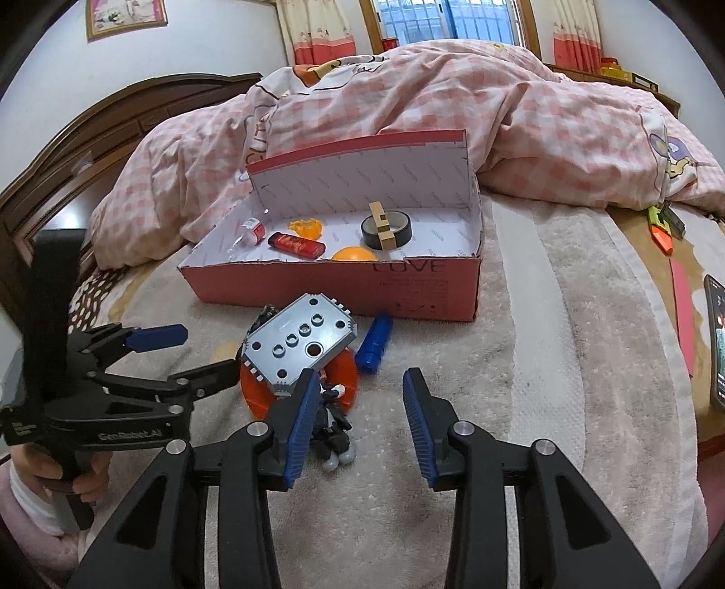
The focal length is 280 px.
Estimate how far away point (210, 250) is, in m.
0.28
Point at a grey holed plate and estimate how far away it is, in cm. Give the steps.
Location: (302, 340)
Opposite edges: (254, 375), (343, 307)
Apparent size = √((343 - 254)² + (375 - 307)²) = 112 px
True size ≈ 6.6 cm
Distance from the camera = focal length · true size / apparent size = 280 · 6.6 / 112 = 16.5 cm
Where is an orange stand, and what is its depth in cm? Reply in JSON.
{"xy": [258, 394], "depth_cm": 14.8}
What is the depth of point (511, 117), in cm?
22.3
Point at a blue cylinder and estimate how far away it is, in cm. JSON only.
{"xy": [374, 347], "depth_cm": 16.6}
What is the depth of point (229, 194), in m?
0.36
